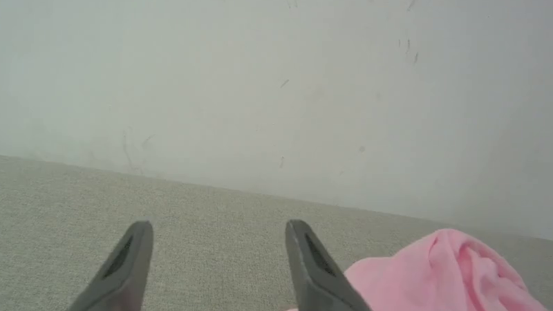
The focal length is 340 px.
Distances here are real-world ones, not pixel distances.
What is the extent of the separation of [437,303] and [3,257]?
0.303 metres

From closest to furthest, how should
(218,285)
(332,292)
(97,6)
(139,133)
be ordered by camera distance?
(332,292), (218,285), (97,6), (139,133)

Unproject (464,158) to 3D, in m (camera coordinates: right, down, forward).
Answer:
(0.325, 0.008, 0.633)

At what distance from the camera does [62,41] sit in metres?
0.496

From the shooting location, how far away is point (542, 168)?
2.144ft

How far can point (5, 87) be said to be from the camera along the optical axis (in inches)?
20.11

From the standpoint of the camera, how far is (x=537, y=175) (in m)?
0.659

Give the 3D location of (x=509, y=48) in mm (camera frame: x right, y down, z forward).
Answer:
(347, -158, 569)

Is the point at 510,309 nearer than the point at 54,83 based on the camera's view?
Yes

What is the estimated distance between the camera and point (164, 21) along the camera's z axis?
50.3 centimetres

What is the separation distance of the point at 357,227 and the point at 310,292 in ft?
1.173

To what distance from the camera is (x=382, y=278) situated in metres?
0.182

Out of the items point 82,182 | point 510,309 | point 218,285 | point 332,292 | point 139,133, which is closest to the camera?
point 332,292

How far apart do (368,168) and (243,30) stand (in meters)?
0.311

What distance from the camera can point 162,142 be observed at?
0.571m

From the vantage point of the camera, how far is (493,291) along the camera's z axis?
170 millimetres

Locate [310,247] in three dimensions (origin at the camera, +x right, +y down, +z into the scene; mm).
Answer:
(9, 26, 95)

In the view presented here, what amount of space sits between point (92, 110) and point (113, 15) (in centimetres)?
15.1

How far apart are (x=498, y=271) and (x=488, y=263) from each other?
1.3cm

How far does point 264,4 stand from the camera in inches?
20.08

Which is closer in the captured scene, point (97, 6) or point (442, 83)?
point (97, 6)

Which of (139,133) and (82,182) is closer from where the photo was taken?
(82,182)

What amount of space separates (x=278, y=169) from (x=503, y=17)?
1.297 ft
